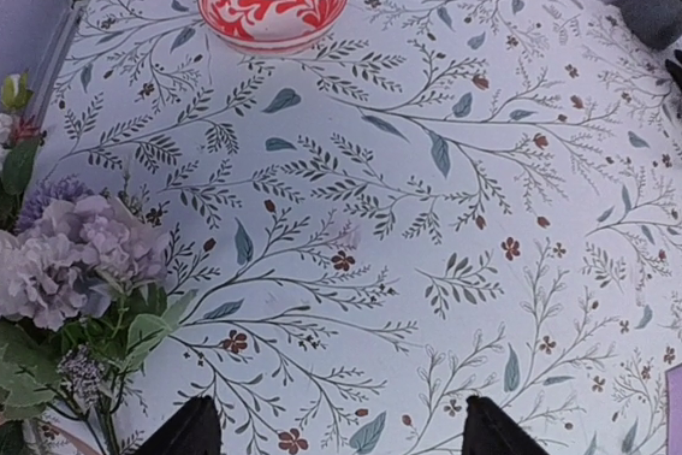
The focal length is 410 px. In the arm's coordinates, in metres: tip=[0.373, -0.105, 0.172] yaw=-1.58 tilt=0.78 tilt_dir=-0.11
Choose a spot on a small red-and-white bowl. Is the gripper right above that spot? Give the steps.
Small red-and-white bowl: at (272, 1)
Spot straight below the gripper: (316, 376)
Offset right in the picture ~ -0.045 m
Offset up in the picture ~ 0.299 m
Picture right, in the arm's axes = (cos(yaw), sin(yaw)) = (cos(-1.58), sin(-1.58)) = (-0.009, -1.000)
Picture up, in the arm's axes = (-sin(yaw), cos(yaw)) = (1.000, -0.009)
Move = offset right * picture right + offset up * picture up = -0.045 * (-0.009, -1.000) + 0.299 * (1.000, -0.009) = (0.299, 0.042) m
Goal = tip + move = (0.373, -0.105) + (0.299, 0.042) = (0.672, -0.063) m
Length of the move = sqrt(0.299**2 + 0.042**2) = 0.302 m
Lined up (within 0.02 m)? 0.302 >= 0.02, so no
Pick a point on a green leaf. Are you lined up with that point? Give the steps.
Green leaf: at (18, 164)
Spot straight below the gripper: (316, 376)
Offset right in the picture ~ -0.242 m
Offset up in the picture ~ 0.140 m
Picture right, in the arm's axes = (cos(yaw), sin(yaw)) = (cos(-1.58), sin(-1.58)) = (-0.009, -1.000)
Picture up, in the arm's axes = (-sin(yaw), cos(yaw)) = (1.000, -0.009)
Move = offset right * picture right + offset up * picture up = -0.242 * (-0.009, -1.000) + 0.140 * (1.000, -0.009) = (0.142, 0.241) m
Goal = tip + move = (0.373, -0.105) + (0.142, 0.241) = (0.515, 0.136) m
Length of the move = sqrt(0.142**2 + 0.241**2) = 0.280 m
Lined up (within 0.02 m)? 0.280 >= 0.02, so no
